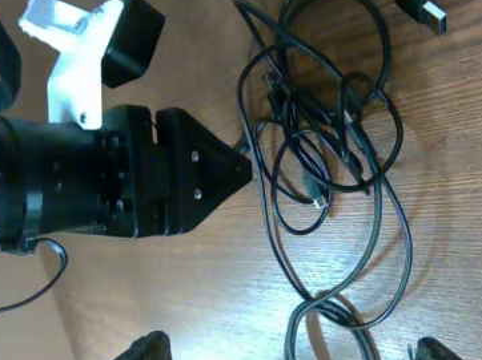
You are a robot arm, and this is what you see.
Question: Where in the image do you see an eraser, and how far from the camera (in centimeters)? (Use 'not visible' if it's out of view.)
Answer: not visible

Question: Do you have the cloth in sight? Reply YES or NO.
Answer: NO

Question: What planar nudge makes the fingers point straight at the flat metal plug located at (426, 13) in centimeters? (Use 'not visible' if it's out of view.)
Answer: Right 6.2 centimeters, up 6.6 centimeters

